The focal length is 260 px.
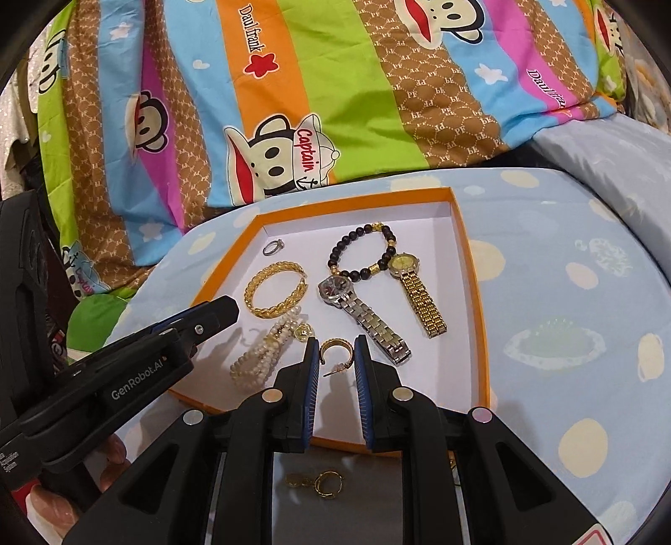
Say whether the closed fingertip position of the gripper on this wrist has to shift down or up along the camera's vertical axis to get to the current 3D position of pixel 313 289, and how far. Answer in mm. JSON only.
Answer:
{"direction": "up", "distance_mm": 30}

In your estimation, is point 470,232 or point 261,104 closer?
point 470,232

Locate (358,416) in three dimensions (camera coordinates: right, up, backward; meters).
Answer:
(0.011, -0.071, -0.124)

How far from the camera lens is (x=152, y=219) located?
1.638ft

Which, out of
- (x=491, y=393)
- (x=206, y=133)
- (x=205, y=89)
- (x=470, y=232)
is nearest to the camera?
(x=491, y=393)

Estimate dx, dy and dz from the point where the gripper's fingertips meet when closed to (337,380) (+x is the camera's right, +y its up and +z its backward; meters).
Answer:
(-0.001, -0.020, -0.014)

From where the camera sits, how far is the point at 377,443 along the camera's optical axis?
6.3 centimetres

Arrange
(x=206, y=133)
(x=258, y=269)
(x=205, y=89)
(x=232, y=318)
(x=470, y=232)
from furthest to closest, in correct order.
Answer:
(x=206, y=133) > (x=205, y=89) > (x=258, y=269) > (x=470, y=232) > (x=232, y=318)

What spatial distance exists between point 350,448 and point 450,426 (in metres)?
0.060

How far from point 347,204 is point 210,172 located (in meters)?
0.382

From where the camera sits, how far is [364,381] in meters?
0.087

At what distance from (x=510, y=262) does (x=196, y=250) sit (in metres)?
0.386

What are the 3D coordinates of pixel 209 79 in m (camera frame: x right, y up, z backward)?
(-0.254, 0.405, -0.350)

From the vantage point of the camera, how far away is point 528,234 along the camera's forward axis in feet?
0.578

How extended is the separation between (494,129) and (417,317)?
327mm

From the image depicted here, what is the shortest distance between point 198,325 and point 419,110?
44.3 centimetres

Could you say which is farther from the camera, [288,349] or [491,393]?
[288,349]

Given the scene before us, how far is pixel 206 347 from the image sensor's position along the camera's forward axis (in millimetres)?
195

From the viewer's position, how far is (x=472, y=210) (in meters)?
0.221

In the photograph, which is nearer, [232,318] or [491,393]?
[491,393]

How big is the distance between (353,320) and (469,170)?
0.258 m

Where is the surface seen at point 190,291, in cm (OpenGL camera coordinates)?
(-17.0, -1.1, -26.7)

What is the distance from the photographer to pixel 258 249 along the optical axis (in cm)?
27.6

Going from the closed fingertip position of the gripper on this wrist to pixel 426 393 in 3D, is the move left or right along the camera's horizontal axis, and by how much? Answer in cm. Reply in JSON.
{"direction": "right", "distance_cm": 4.6}

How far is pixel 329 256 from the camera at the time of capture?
22.3 centimetres

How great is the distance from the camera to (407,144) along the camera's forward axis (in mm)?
374

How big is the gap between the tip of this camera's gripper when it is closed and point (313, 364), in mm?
34
